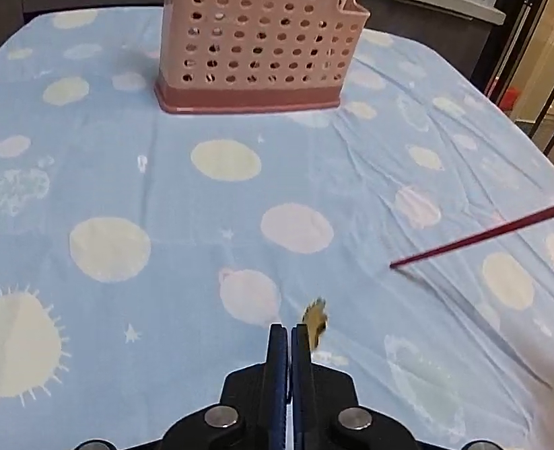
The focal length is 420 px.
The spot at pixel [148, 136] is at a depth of 31.3 centimetres.
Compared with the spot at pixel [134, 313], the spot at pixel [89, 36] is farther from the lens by 21.7 centimetres.
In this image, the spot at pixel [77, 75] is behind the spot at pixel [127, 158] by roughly 7.3 centimetres.
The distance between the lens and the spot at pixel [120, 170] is 28.0 centimetres.
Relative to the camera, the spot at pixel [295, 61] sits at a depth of 35.2 centimetres.
